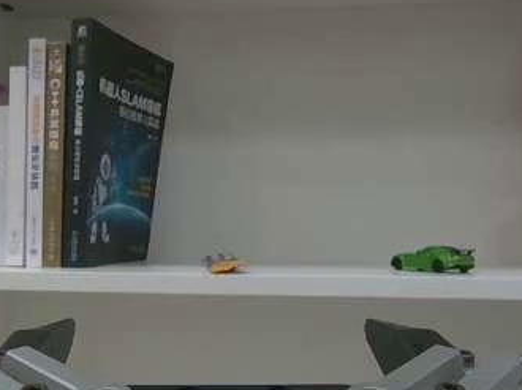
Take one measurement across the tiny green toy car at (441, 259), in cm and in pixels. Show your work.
Actual size ≈ 7.6 cm
Opposite edges: (391, 259), (473, 259)
Apparent size = 473 - 391 = 82 px
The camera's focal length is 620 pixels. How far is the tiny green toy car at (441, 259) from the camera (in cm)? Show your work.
Distance = focal length * actual size / apparent size = 620 * 7.6 / 82 = 57.5 cm
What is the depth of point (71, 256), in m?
0.63
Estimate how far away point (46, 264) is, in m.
0.63
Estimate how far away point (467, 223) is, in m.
0.75
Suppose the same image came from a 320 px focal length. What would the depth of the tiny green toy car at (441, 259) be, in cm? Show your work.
Distance = focal length * actual size / apparent size = 320 * 7.6 / 82 = 29.7 cm
